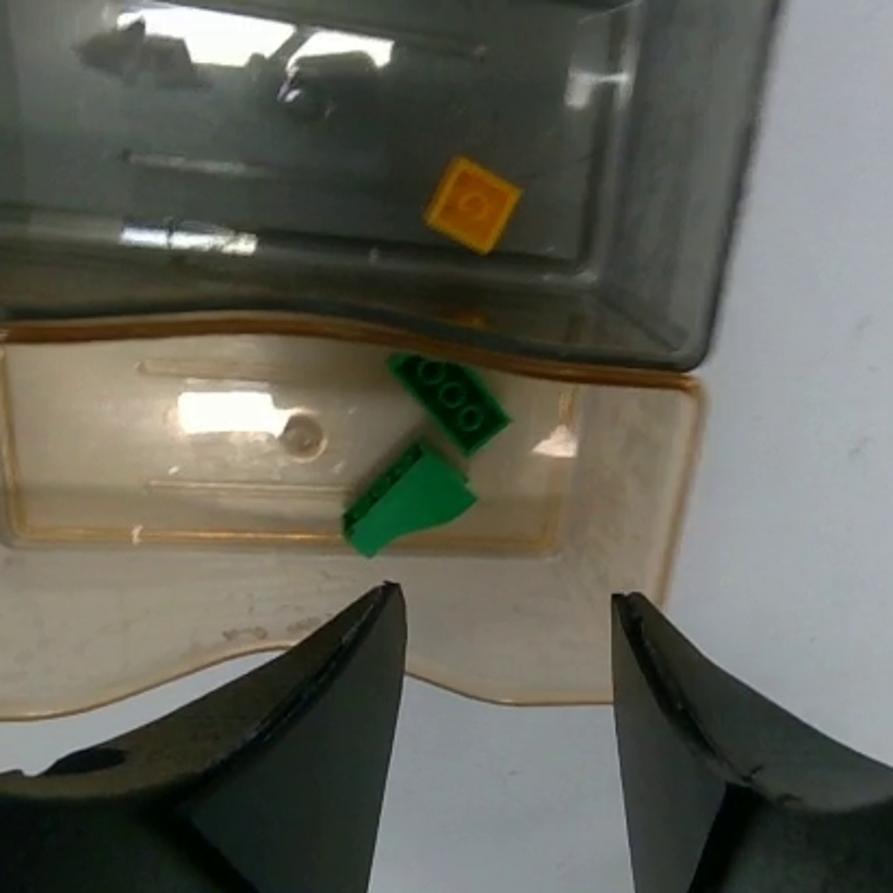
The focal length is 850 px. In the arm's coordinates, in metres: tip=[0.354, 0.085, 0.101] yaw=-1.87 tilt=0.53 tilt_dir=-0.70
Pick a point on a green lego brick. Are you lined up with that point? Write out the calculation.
Green lego brick: pixel (423, 490)
Spot straight below the gripper: (454, 466)
Gap right in the image ≈ -0.008 m
Gap up in the image ≈ -0.006 m
Image right, in the arm's axes = (cos(yaw), sin(yaw)) = (cos(-1.87), sin(-1.87)) = (-0.295, -0.956)
Image up, in the arm's axes = (-sin(yaw), cos(yaw)) = (0.956, -0.295)
Move = gap right × image right + gap up × image up = -0.008 × (-0.295, -0.956) + (-0.006) × (0.956, -0.295) = (-0.003, 0.009) m
New position = tip + move = (0.354, 0.085) + (-0.003, 0.009) = (0.351, 0.094) m
Distance to move = √((-0.003)² + 0.009²) = 0.009 m
Lined up (within 0.02 m)? 0.009 < 0.02, so yes
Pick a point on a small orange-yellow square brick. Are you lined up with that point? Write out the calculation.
Small orange-yellow square brick: pixel (471, 206)
Spot straight below the gripper: (454, 466)
Gap right in the image ≈ 0.006 m
Gap up in the image ≈ 0.062 m
Image right, in the arm's axes = (cos(yaw), sin(yaw)) = (cos(-1.87), sin(-1.87)) = (-0.295, -0.956)
Image up, in the arm's axes = (-sin(yaw), cos(yaw)) = (0.956, -0.295)
Move = gap right × image right + gap up × image up = 0.006 × (-0.295, -0.956) + 0.062 × (0.956, -0.295) = (0.058, -0.024) m
New position = tip + move = (0.354, 0.085) + (0.058, -0.024) = (0.412, 0.061) m
Distance to move = √(0.058² + (-0.024)²) = 0.063 m
Lined up (within 0.02 m)? 0.063 ≥ 0.02, so no
